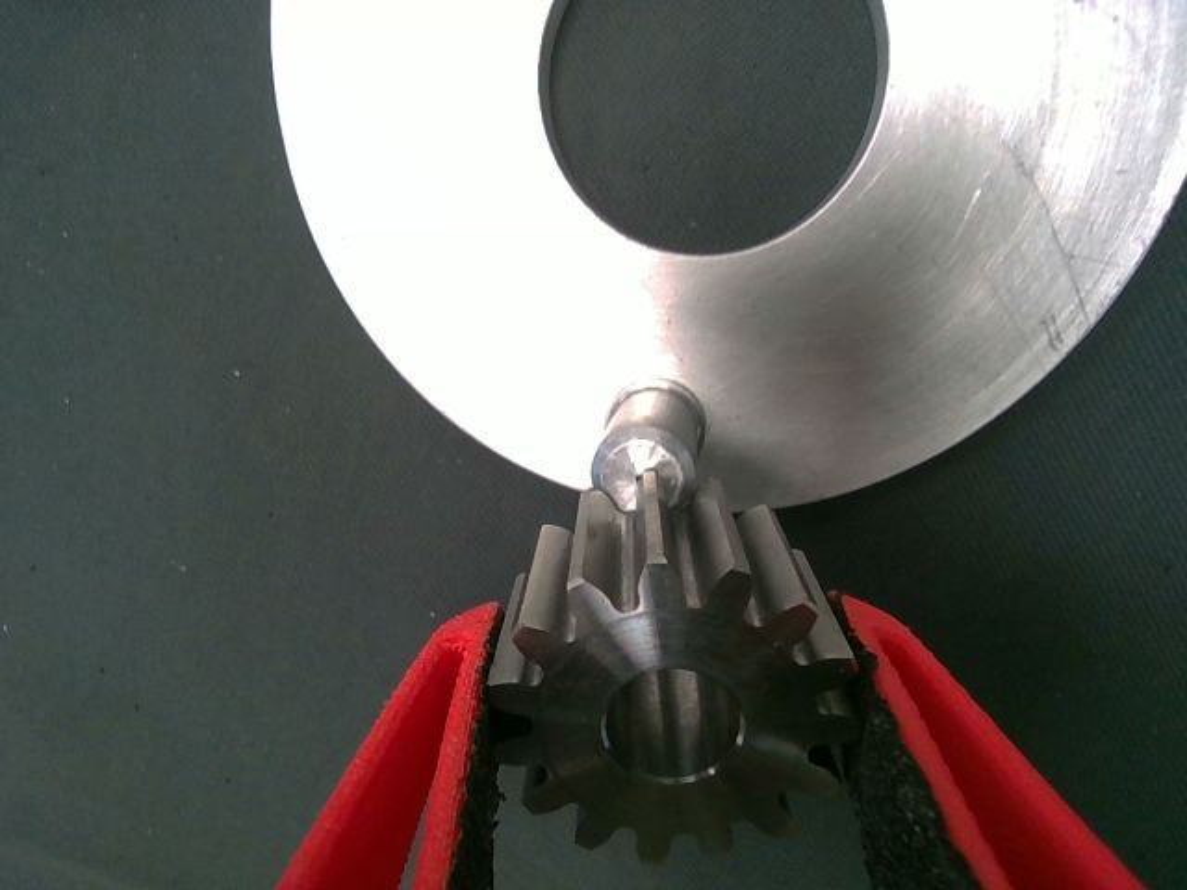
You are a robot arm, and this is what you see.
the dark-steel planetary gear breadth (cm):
3.9
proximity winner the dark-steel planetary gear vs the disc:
dark-steel planetary gear
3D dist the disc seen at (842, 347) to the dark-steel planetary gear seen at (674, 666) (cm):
6.2
